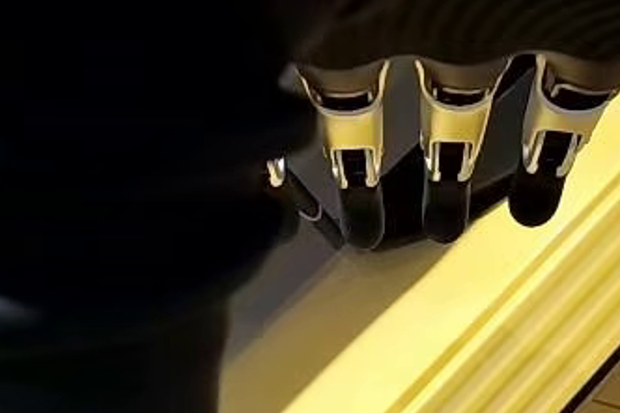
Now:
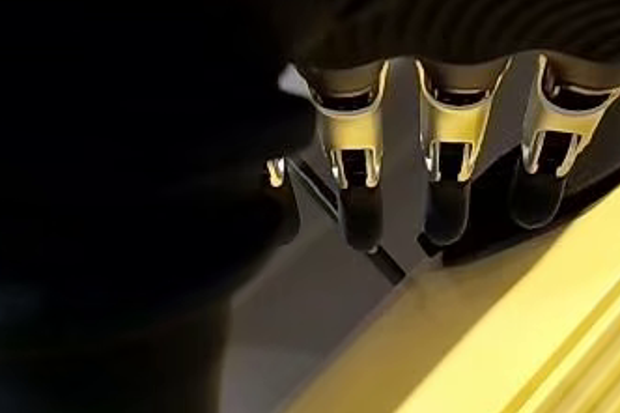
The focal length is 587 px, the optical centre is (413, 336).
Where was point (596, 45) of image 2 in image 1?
on the gripper
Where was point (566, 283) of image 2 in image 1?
[450, 295]
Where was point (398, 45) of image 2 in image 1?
on the gripper
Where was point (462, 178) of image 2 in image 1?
on the gripper
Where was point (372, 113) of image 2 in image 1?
on the gripper
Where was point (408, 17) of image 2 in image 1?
on the gripper
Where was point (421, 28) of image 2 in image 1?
on the gripper
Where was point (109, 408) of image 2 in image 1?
on the gripper
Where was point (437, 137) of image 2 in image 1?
on the gripper
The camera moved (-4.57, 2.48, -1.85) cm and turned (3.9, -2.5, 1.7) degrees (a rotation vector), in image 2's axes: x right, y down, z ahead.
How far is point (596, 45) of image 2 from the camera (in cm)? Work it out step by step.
Match in image 1: it moves with the camera, so can't triangulate
Estimated depth ~ 8.8 cm
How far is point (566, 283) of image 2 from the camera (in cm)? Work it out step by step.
Match in image 1: (450, 295)
Lens distortion: small
Corrected for the turn = (450, 295) rotated by (-3.9, 2.5, -1.7) degrees = (475, 333)
Parallax in x = 475 - 566 = -91 px
Pixels from centre = 475 - 413 = 62 px
Depth = (focal length * move right - pixels from centre * move ahead) / parallax = (587 * (-4.57) - 62 * (-1.85)) / (-91) = (-2682.59 - (-114.7)) / (-91) = -2567.89 / (-91) = 28.2 cm
